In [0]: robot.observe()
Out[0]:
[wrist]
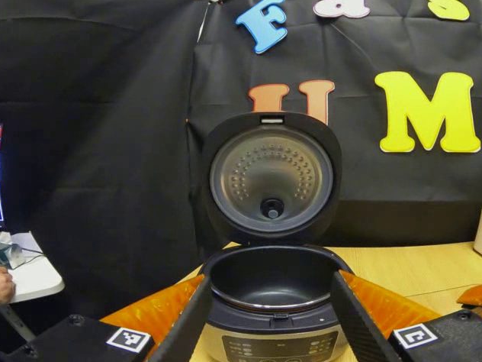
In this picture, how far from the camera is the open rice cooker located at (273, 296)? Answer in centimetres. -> Estimated at 36 centimeters.
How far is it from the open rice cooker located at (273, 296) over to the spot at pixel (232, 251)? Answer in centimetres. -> It's about 12 centimeters.
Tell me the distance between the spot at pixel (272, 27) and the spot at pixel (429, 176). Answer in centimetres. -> Estimated: 85 centimeters.
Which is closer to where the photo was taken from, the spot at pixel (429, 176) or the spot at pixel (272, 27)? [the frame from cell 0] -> Going with the spot at pixel (429, 176).
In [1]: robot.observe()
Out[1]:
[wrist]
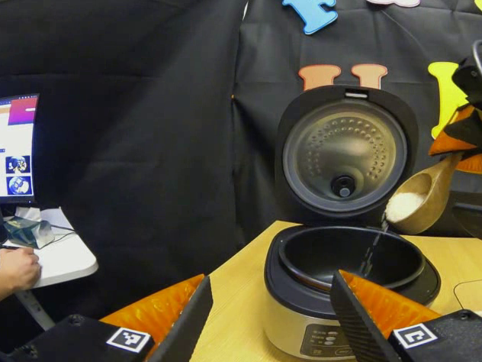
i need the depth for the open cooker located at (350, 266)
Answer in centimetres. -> 35 centimeters from the camera.
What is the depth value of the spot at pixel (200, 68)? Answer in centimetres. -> Its depth is about 83 centimeters.
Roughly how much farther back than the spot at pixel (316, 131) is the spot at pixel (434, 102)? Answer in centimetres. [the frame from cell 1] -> Roughly 18 centimeters.
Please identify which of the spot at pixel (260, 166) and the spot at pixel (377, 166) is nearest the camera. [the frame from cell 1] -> It looks like the spot at pixel (377, 166) is nearer.
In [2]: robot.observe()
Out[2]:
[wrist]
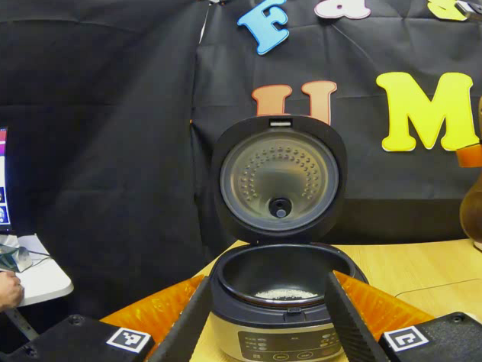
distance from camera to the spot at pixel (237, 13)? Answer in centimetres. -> Estimated at 88 centimeters.
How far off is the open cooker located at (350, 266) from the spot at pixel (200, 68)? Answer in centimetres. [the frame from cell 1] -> It's about 88 centimeters.
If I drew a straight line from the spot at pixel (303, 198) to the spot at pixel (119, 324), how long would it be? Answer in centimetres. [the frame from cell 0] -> Approximately 32 centimeters.
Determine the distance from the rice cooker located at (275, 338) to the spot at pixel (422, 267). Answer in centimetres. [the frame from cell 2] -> Best guess: 49 centimeters.
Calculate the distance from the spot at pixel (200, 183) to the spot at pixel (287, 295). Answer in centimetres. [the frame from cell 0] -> They're about 25 centimeters apart.
